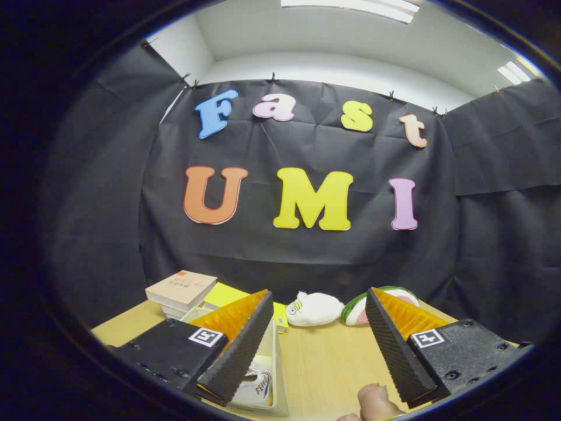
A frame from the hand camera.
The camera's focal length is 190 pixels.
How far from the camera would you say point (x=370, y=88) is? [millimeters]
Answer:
892 millimeters or so.
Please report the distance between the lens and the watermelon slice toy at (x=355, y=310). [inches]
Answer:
That's 19.1 inches.
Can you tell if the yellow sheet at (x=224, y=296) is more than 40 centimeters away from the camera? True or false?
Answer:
True
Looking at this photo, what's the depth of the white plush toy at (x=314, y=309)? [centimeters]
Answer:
The white plush toy at (x=314, y=309) sits about 49.2 centimeters away.
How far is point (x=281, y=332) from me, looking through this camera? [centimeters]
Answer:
Close to 44.6 centimeters.
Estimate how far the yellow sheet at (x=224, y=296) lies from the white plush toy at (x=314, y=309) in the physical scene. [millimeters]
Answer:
It's about 283 millimeters.
